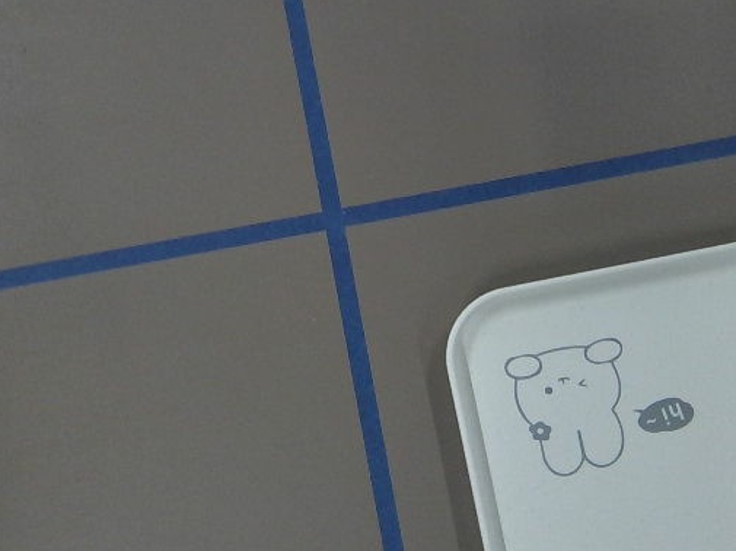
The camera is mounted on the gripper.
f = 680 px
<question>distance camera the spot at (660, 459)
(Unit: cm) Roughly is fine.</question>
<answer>approx. 34 cm</answer>
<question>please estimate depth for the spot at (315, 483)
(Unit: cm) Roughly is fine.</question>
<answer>approx. 34 cm</answer>
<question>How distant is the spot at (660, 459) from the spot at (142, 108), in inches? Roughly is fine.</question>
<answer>approx. 12 in</answer>
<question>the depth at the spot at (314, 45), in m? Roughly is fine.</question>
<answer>approx. 0.35 m</answer>
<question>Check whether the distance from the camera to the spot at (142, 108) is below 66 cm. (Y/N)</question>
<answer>Y</answer>
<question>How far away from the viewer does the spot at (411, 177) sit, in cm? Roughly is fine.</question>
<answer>approx. 35 cm</answer>
